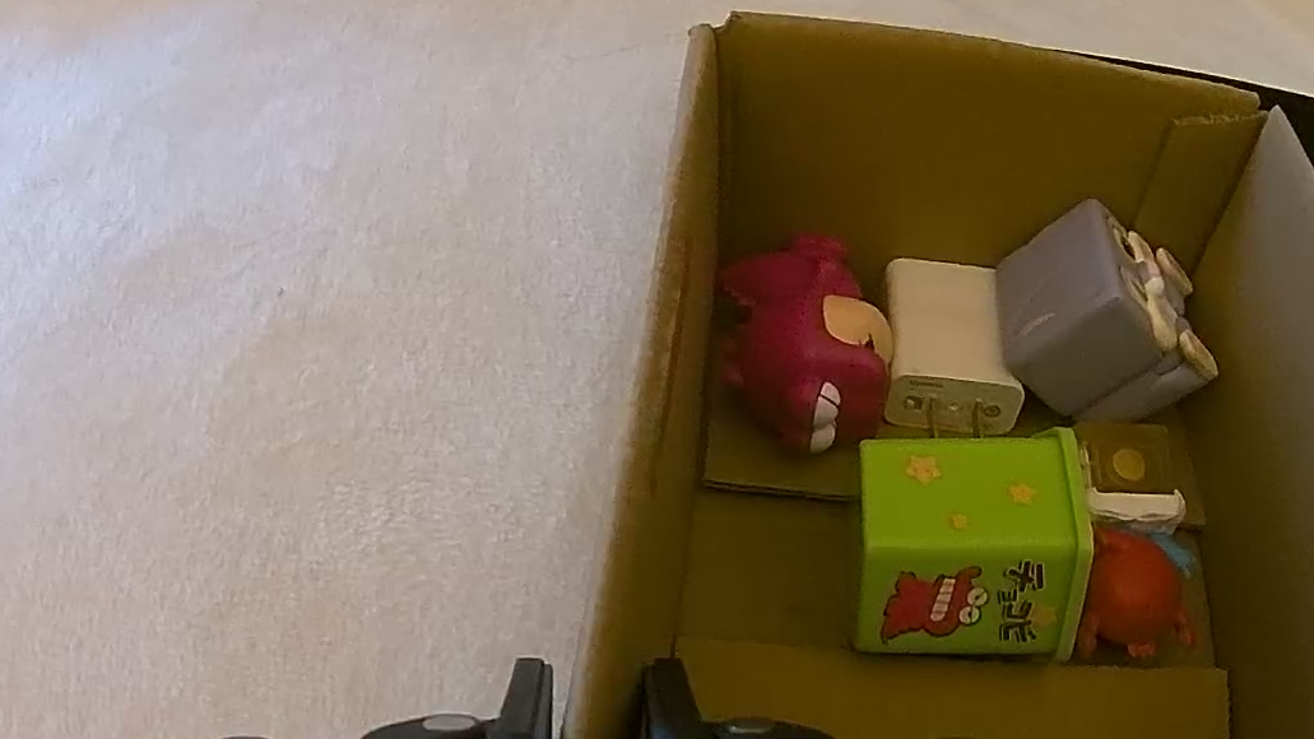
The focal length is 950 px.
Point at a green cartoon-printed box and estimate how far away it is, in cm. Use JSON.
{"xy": [973, 548], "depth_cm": 17.1}
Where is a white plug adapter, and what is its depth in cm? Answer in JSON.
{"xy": [947, 344], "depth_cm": 22.3}
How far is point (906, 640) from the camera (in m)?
0.182
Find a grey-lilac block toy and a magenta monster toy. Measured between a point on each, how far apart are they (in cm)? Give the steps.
Grey-lilac block toy: pixel (1100, 331), depth ≈ 19.9 cm
Magenta monster toy: pixel (801, 344), depth ≈ 21.0 cm
Offset in the image plane ≈ 7.2 cm
Depth offset = 21.0 − 19.9 = 1.1 cm
Total distance = √(offset in the image plane² + depth offset²) = √(7.2² + 1.1²) = 7.3 cm
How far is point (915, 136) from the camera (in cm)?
21.3
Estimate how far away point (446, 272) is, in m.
0.299
